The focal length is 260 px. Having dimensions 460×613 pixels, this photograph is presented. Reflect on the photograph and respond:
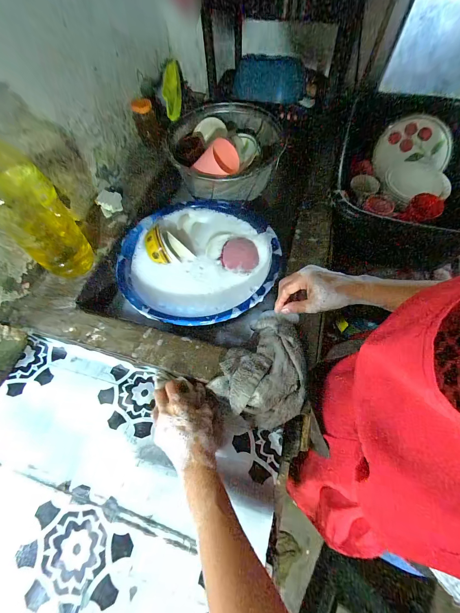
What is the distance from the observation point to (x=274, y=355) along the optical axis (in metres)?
0.456

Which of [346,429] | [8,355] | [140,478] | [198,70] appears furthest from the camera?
[198,70]

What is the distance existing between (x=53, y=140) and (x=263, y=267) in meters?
0.502

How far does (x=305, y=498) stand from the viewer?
0.417 metres

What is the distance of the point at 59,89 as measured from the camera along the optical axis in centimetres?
52.5

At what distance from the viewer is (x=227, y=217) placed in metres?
0.674

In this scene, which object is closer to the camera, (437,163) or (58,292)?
(58,292)

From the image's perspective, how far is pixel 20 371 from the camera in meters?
0.497

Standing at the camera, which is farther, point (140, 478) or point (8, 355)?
point (8, 355)

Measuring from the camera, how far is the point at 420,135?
2.613 ft

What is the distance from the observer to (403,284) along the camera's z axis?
0.368m

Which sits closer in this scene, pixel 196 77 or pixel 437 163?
pixel 437 163

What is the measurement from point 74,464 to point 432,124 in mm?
1240

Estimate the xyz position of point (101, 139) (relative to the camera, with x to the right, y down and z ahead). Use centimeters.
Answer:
(-32.3, -42.0, 64.8)

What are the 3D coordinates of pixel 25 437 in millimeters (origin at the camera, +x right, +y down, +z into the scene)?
(-345, 222, 436)

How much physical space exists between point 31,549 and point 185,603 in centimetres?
23.0

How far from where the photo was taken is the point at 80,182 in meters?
0.594

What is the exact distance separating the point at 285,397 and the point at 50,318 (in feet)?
1.505

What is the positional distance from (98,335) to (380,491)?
0.468 m

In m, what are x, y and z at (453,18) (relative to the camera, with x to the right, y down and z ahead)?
(0.552, -0.711, 0.638)

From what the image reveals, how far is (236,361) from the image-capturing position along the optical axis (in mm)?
447

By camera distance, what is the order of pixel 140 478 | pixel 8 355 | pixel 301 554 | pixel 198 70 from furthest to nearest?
pixel 301 554, pixel 198 70, pixel 8 355, pixel 140 478

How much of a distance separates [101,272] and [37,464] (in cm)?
36.2
